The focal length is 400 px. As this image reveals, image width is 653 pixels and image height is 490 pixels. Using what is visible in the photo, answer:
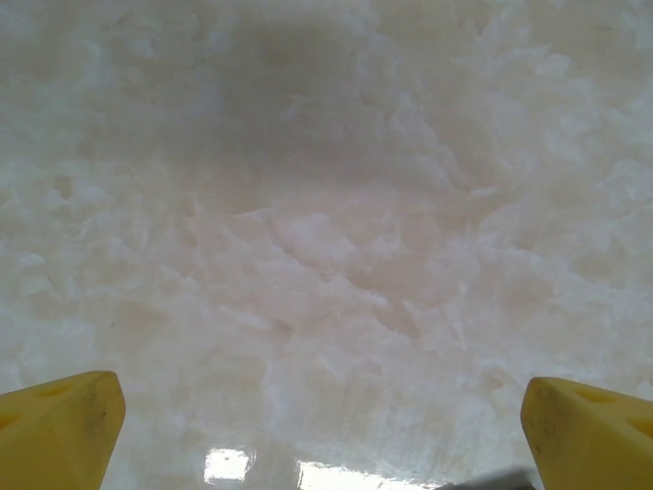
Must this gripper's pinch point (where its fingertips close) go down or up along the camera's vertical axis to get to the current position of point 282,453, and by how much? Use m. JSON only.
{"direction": "down", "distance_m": 0.080}

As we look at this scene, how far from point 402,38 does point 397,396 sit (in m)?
0.205

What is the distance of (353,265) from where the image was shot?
227 millimetres

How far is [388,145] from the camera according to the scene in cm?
23.0

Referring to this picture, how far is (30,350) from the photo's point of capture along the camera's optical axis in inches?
8.74

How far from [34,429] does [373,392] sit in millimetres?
183

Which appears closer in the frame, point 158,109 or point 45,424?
point 45,424

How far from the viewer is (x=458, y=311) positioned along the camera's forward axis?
0.745 feet

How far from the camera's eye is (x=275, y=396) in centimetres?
22.4

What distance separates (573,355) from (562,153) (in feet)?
0.383

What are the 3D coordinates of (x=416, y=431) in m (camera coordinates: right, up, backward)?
(0.055, -0.103, -0.224)

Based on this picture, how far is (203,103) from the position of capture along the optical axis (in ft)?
0.749

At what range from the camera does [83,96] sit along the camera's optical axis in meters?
0.227

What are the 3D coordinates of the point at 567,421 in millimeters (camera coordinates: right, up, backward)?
(49, -34, -78)

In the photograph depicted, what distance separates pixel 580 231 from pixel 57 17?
1.067 ft

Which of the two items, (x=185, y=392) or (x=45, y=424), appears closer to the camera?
(x=45, y=424)

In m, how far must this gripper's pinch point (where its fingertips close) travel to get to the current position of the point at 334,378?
0.137

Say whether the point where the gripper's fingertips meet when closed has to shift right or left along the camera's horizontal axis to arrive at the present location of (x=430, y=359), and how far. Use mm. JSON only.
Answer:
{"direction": "right", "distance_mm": 61}

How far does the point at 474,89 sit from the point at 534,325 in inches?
5.51

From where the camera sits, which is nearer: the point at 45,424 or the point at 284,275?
the point at 45,424

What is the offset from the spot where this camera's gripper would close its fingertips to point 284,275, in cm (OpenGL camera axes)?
(-2.1, 1.9, -13.2)

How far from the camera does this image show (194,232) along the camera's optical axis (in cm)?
22.6

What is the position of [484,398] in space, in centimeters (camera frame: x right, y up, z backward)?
(9.3, -8.5, -22.6)

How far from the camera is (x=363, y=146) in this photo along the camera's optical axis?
229 millimetres

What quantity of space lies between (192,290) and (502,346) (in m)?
0.178
